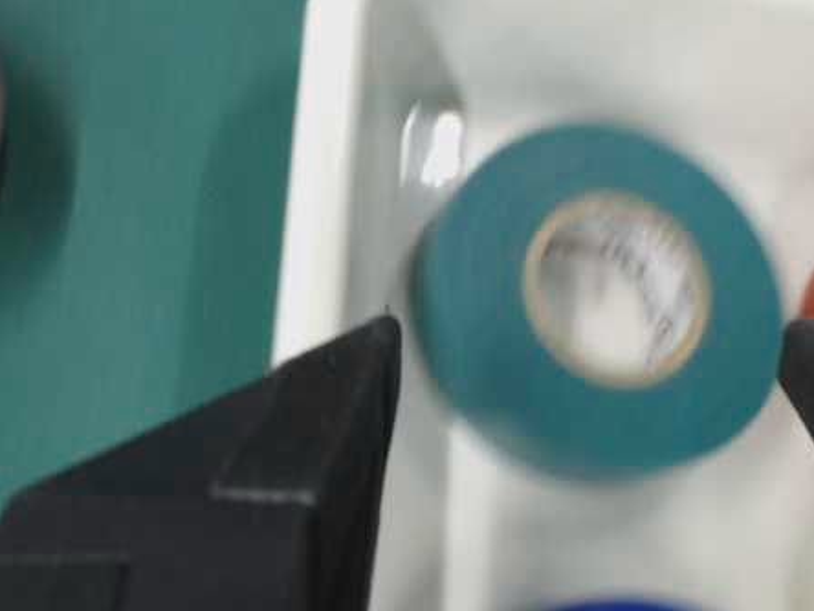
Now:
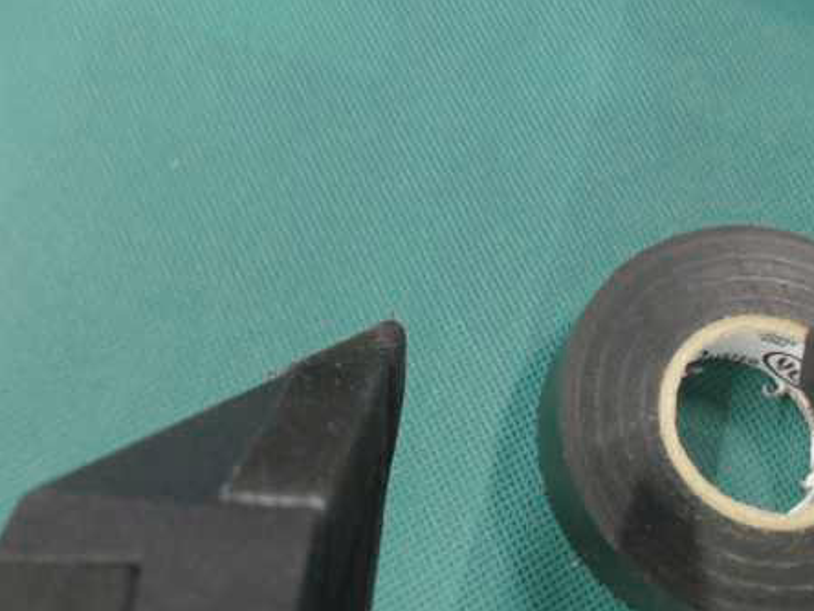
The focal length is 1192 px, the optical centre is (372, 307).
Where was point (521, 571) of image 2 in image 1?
out of view
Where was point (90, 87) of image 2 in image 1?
out of view
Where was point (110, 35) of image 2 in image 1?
out of view
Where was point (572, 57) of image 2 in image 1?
out of view
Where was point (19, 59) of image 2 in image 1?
out of view
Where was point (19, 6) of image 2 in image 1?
out of view
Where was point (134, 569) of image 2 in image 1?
on the gripper
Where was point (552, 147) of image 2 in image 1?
out of view
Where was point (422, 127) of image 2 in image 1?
out of view
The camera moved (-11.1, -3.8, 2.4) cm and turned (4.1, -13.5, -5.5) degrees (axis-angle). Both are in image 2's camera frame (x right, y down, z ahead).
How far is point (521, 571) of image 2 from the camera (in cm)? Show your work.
In image 1: out of view, so can't triangulate
Estimated depth ≈ 20.6 cm
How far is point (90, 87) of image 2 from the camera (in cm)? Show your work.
In image 1: out of view, so can't triangulate
Estimated depth ≈ 23.4 cm
